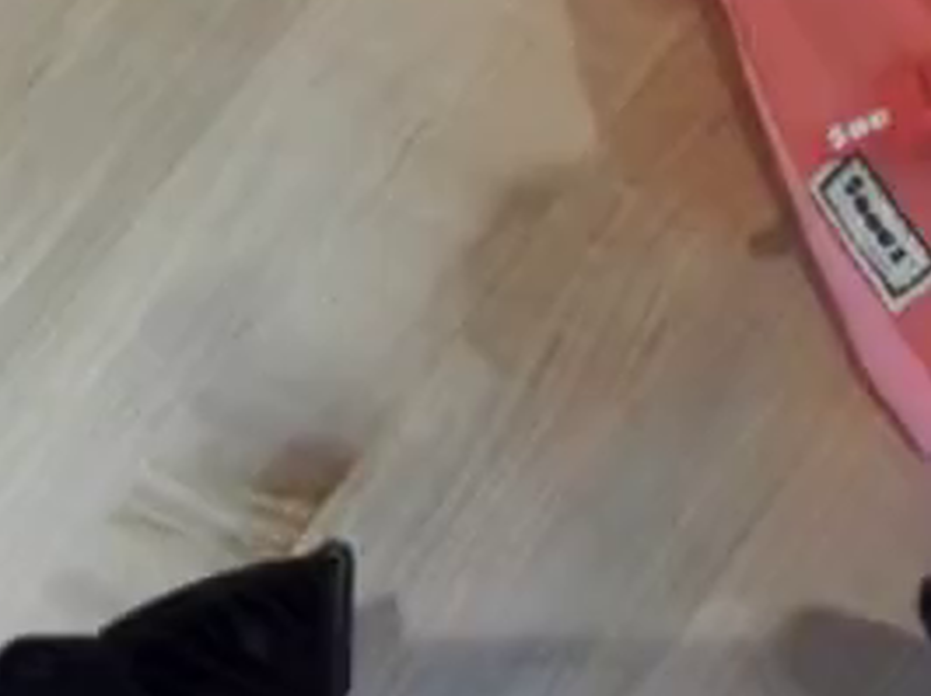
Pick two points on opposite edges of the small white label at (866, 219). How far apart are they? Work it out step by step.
Actual span: about 3.6 cm
Endpoints: (827, 170), (925, 293)
Span in the image = sqrt((925 - 827)^2 + (293 - 170)^2) = 157 px
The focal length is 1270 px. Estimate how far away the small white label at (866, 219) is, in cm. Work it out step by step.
Depth = focal length * actual span / span in the image = 1270 * 3.6 / 157 = 29.1 cm
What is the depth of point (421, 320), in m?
0.340
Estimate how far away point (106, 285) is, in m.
0.351
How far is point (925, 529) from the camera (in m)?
0.315
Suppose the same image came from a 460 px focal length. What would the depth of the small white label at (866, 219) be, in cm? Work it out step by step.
Depth = focal length * actual span / span in the image = 460 * 3.6 / 157 = 10.5 cm
